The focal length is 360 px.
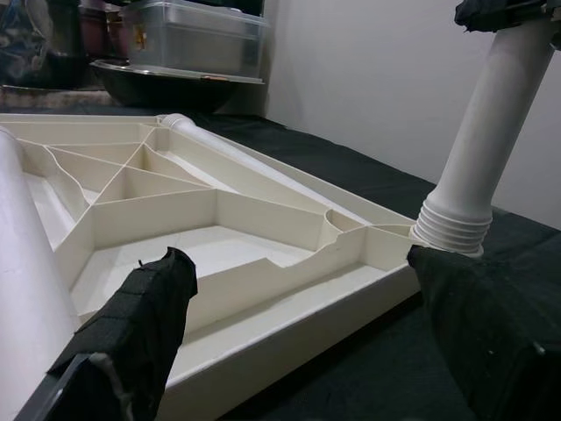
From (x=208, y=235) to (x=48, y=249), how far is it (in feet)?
0.480

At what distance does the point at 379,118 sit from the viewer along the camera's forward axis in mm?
693

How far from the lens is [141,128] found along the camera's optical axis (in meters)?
0.525

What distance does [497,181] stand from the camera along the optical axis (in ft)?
0.867

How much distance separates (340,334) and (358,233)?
0.106 meters

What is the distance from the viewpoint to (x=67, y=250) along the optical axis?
22.0 cm

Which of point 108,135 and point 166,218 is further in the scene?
point 108,135

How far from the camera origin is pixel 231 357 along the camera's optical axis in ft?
0.464

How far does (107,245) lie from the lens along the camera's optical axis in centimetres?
27.0

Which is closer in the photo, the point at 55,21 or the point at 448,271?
the point at 448,271

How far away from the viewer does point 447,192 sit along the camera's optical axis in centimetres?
27.3

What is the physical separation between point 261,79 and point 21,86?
25.00 inches

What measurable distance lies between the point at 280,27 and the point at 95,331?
3.089 feet

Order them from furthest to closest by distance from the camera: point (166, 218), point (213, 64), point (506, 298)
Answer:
1. point (213, 64)
2. point (166, 218)
3. point (506, 298)

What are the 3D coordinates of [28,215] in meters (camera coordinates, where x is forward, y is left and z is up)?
(0.197, 0.142, -0.003)

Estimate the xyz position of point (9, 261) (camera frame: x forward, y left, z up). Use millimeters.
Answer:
(150, 116, -22)

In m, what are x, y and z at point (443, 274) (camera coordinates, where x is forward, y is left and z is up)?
(0.088, -0.040, -0.016)

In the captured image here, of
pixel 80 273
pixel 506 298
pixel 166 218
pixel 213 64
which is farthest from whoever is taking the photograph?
pixel 213 64

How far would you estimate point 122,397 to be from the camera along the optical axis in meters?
0.063

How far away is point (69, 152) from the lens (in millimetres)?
361

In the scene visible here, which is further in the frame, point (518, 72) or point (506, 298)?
point (518, 72)

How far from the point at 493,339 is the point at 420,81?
0.636 metres

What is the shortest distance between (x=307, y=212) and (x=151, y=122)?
0.371 m
